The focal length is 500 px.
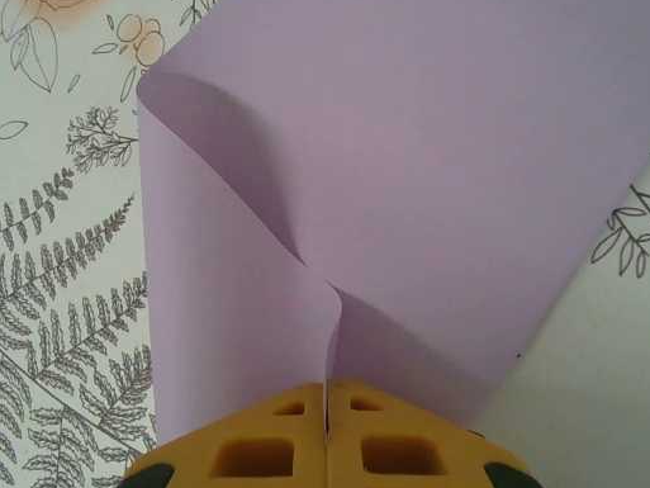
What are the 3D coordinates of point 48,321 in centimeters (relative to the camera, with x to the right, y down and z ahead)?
(-7.0, 1.9, 12.6)

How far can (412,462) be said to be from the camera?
7.4 centimetres

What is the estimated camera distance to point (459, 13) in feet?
0.319

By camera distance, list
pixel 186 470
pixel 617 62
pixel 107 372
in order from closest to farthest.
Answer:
1. pixel 186 470
2. pixel 617 62
3. pixel 107 372

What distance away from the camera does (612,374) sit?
8.3 centimetres

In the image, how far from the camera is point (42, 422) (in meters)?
0.122

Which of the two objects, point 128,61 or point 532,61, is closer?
point 532,61

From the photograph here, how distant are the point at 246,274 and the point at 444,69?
0.058m

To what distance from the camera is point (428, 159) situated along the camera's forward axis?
0.096 meters

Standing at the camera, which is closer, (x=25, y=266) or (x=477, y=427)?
(x=477, y=427)

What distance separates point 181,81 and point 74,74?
1.51 inches

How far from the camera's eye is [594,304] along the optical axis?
0.278 ft

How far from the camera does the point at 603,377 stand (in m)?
0.083

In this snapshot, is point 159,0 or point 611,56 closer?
point 611,56

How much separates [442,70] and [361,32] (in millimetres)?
20

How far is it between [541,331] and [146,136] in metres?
0.097

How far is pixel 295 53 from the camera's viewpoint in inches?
4.32

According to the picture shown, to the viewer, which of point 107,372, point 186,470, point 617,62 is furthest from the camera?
point 107,372

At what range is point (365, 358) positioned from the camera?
0.096m

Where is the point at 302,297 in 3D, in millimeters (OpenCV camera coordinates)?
(-5, 11, 102)

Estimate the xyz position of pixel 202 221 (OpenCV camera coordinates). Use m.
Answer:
(-0.028, -0.005, 0.112)

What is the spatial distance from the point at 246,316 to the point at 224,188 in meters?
0.029

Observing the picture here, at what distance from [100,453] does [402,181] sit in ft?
0.299
